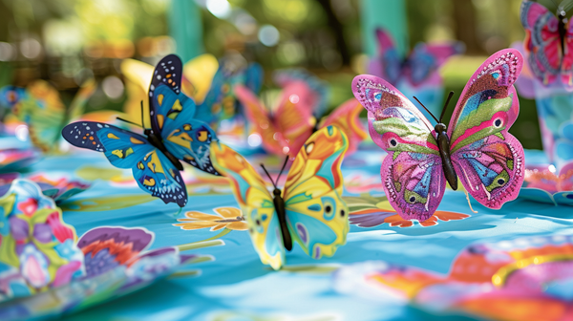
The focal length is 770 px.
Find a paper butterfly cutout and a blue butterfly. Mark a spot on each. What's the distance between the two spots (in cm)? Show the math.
Paper butterfly cutout: at (454, 146), depth ≈ 42.9 cm
Blue butterfly: at (158, 139), depth ≈ 48.5 cm
Offset in the image plane ≈ 17.4 cm
Depth offset = 48.5 - 42.9 = 5.6 cm
Total distance = √(offset in the image plane² + depth offset²) = √(17.4² + 5.6²) = 18.3 cm
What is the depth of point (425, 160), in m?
0.421
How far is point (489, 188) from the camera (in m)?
0.432
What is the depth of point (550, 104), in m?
0.522
